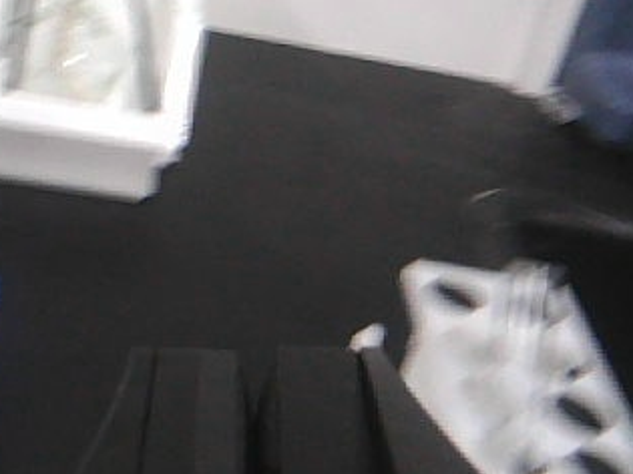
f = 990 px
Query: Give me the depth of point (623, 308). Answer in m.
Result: I'd say 0.632 m.
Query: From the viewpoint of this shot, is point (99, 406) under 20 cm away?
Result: no
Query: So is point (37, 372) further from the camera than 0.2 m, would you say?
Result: yes
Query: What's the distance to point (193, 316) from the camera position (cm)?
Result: It's about 51.3 cm away.
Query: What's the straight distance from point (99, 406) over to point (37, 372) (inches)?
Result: 1.3 in or so.
